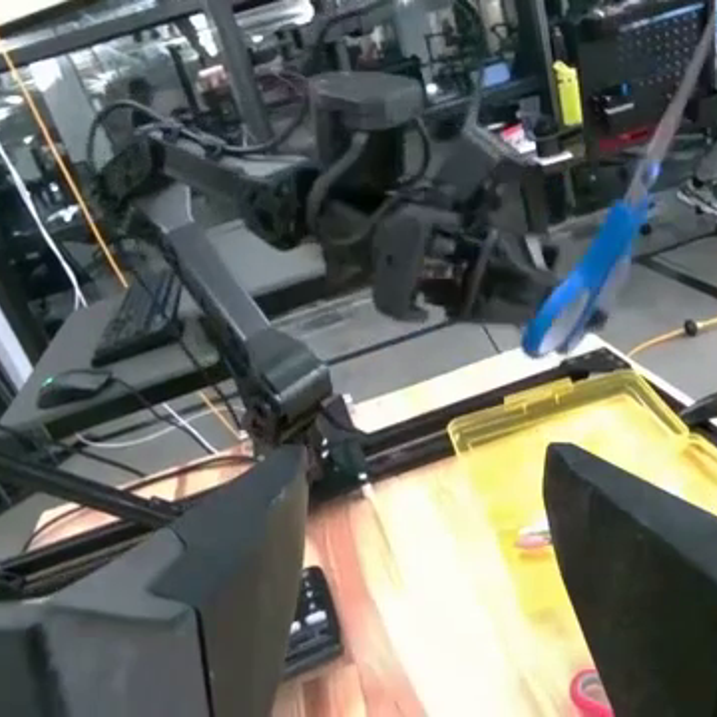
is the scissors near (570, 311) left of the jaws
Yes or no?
no
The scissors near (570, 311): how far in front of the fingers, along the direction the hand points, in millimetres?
In the pointing direction, the distance still to close between the jaws and the scissors near (570, 311) is 242 mm.
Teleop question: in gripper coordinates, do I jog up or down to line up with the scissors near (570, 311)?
For pointing at the scissors near (570, 311), the required vertical shift in the gripper frame is down.
